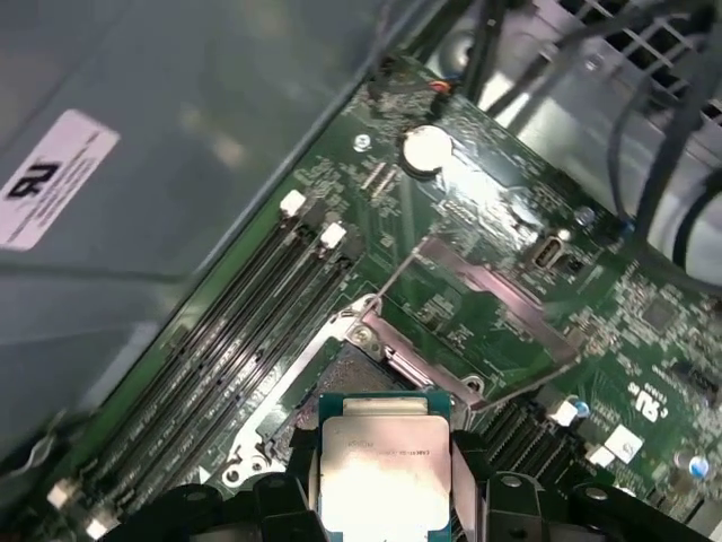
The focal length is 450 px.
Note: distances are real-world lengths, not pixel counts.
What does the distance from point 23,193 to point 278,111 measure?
0.086m

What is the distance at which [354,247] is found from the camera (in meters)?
0.176

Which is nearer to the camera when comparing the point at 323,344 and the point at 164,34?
the point at 164,34

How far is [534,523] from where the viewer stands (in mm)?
90

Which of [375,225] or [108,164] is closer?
[108,164]

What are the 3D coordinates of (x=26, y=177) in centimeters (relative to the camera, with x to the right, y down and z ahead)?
(-5.9, -1.8, 7.9)

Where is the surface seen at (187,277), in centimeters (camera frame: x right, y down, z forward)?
(-6.9, 0.0, 18.1)

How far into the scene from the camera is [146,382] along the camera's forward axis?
7.56 inches

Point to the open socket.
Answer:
(337, 390)

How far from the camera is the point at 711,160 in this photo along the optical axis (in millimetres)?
206

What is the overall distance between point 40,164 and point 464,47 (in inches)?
7.48

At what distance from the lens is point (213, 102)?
113mm

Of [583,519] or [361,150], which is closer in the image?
[583,519]

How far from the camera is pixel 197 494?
0.099 meters

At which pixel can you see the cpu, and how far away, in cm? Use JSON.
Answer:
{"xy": [384, 464], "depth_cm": 14.6}

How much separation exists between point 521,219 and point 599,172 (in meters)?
0.050

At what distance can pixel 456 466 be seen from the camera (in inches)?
5.49

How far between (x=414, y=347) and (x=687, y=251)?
0.421 ft

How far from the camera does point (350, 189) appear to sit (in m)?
0.194
